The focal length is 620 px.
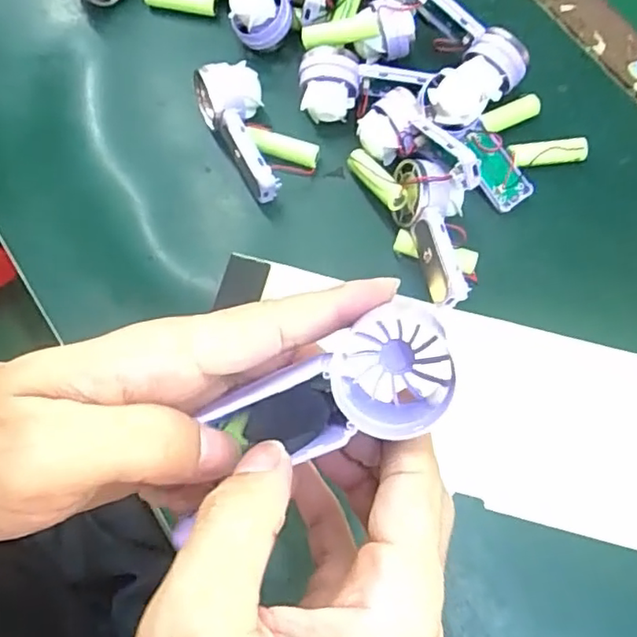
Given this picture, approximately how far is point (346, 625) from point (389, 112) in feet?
0.992

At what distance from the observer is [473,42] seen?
0.397 metres

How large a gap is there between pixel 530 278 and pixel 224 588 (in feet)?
0.932

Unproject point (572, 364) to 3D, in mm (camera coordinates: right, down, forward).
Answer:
(148, 27, 363)

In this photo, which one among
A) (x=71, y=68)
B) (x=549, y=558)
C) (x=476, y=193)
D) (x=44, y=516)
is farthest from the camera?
(x=71, y=68)

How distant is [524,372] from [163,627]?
27.2 cm

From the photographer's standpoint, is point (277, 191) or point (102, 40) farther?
point (102, 40)

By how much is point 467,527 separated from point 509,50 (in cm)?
29.0

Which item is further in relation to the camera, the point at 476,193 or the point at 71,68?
the point at 71,68

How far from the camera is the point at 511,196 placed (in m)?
0.386

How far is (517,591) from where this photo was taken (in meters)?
0.326

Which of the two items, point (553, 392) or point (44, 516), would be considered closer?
point (44, 516)

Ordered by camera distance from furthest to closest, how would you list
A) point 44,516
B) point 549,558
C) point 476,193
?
point 476,193 → point 549,558 → point 44,516

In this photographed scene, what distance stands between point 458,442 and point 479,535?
5.0cm

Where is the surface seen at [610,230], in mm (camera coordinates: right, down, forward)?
(184, -56, 391)

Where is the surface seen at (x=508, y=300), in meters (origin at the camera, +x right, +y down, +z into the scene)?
(0.114, -0.011, 0.373)

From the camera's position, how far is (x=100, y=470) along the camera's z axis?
0.172m

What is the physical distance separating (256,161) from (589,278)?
0.216 m

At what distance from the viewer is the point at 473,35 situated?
0.394m

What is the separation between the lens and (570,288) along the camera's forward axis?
0.377 m

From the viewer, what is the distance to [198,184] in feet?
1.330

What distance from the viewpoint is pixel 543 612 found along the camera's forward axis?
322 mm

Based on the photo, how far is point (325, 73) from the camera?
1.272 feet
